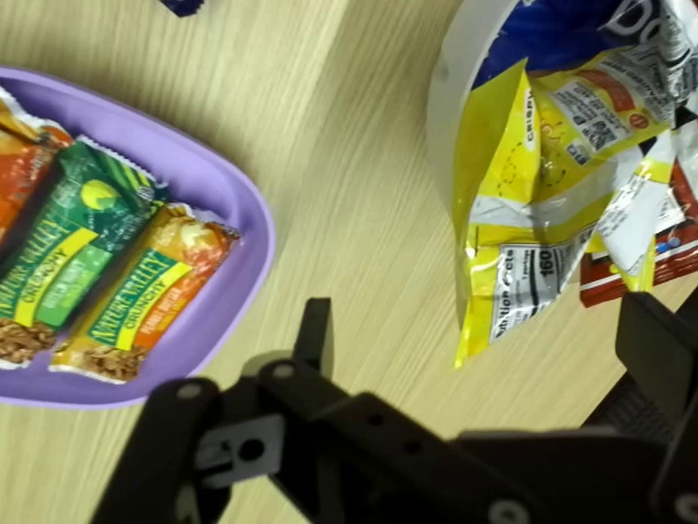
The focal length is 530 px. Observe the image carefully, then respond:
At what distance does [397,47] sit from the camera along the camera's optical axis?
0.284 meters

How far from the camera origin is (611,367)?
21.79 inches

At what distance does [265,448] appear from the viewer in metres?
0.118

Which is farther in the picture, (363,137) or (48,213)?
(363,137)

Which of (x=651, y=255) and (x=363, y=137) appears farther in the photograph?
(x=363, y=137)

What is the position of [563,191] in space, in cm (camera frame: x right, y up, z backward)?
(9.0, 2.9, -21.8)

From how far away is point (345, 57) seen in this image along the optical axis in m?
0.279

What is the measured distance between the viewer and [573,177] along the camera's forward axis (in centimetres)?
21.7

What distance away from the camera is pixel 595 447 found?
3.64 inches

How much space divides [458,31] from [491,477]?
0.227 m

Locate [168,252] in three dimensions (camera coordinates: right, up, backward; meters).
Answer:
(-0.095, 0.005, -0.286)

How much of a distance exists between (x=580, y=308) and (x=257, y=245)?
1.030ft

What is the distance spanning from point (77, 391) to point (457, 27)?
29.9 cm

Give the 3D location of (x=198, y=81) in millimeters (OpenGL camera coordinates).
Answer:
(-74, 89, -267)

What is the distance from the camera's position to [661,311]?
5.45 inches

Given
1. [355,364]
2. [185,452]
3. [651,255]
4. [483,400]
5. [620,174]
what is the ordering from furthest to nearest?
[483,400], [355,364], [651,255], [620,174], [185,452]

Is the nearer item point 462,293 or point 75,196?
point 462,293

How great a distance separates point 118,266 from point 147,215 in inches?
1.28

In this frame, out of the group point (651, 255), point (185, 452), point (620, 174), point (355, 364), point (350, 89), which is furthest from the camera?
point (355, 364)

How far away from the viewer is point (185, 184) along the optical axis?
290mm

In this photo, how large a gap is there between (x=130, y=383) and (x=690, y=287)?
1.638 feet

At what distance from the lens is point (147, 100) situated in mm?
266

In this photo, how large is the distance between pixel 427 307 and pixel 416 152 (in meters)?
0.138
